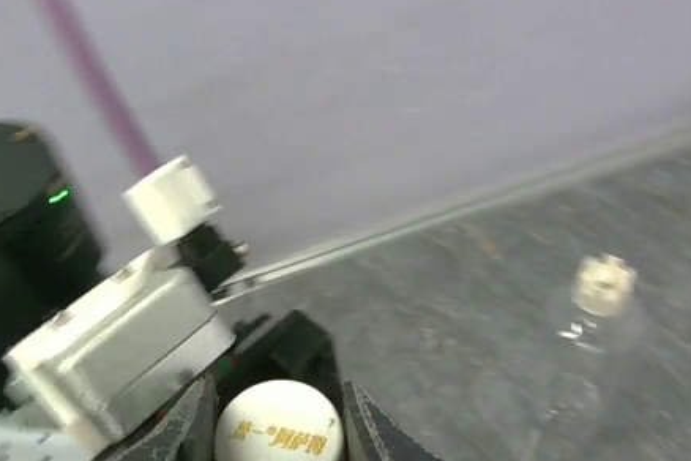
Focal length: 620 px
The bottle at pixel (597, 318) - right of the hand or not? Answer yes or no.
yes
how far r the fingers from the white cap at pixel (281, 444)
[mm]
approx. 34 millimeters
Along the gripper's pointing direction, how far is the fingertip plane from the bottle at pixel (597, 318)? [mm]
approx. 185 millimeters
